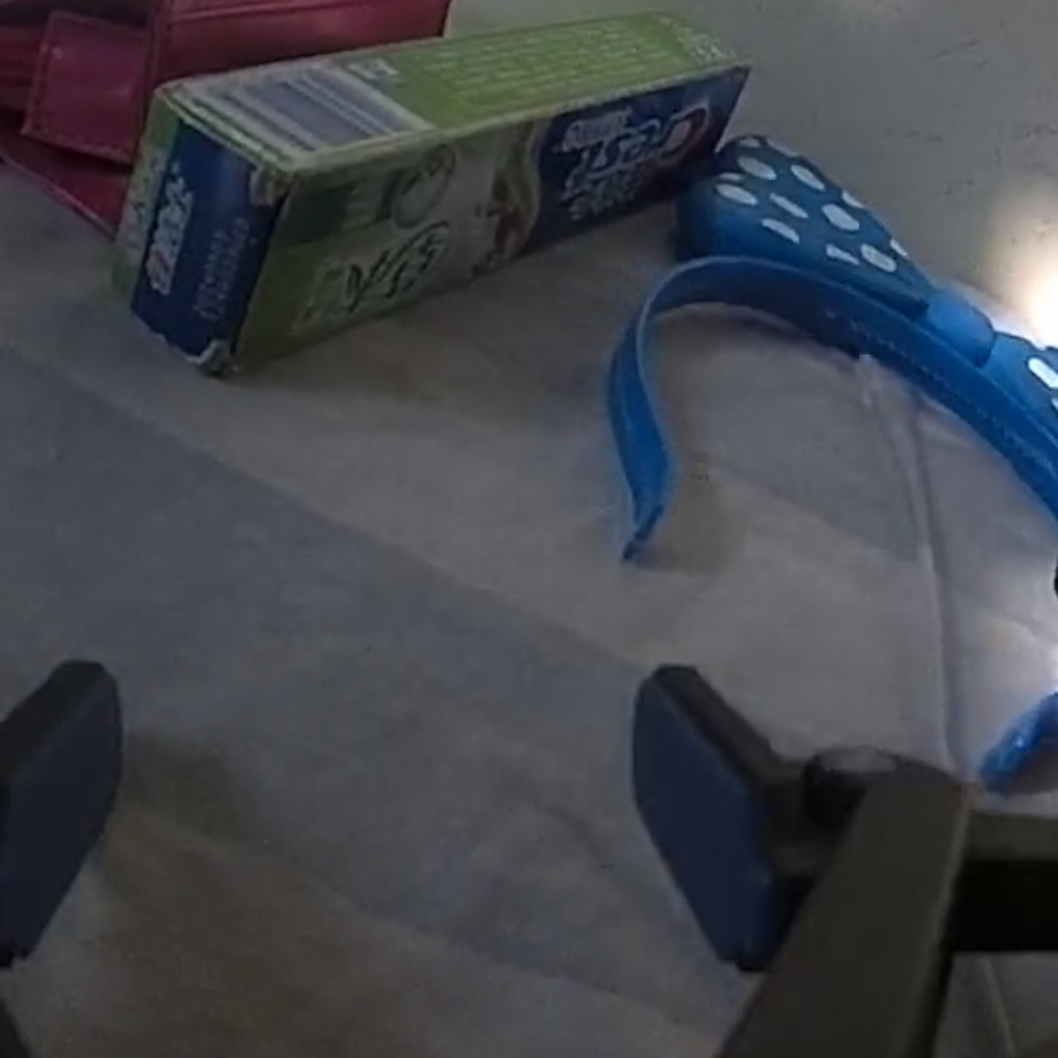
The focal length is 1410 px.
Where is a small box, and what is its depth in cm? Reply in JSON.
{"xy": [299, 197], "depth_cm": 20.8}
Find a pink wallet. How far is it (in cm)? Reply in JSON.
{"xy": [49, 72], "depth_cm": 24.6}
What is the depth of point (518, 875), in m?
0.163
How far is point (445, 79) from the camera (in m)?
0.255
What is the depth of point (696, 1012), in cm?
15.3
